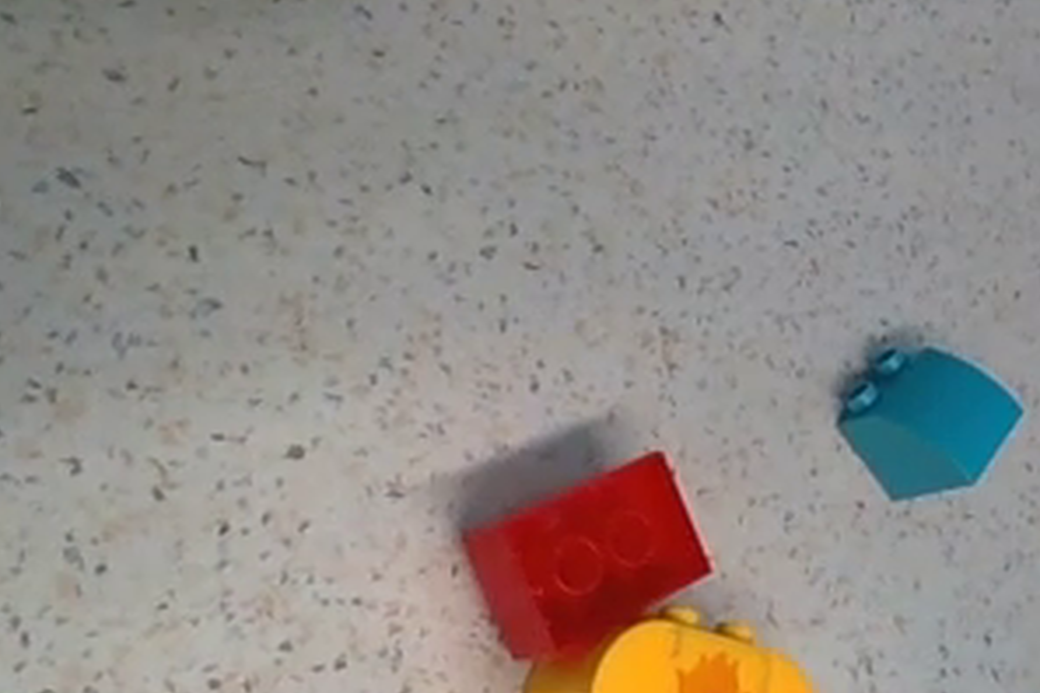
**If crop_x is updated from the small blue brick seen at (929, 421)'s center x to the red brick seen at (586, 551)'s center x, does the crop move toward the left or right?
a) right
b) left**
b

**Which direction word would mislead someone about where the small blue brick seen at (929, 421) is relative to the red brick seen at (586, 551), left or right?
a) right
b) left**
b

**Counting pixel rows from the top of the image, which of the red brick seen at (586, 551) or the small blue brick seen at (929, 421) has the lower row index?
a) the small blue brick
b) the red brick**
a

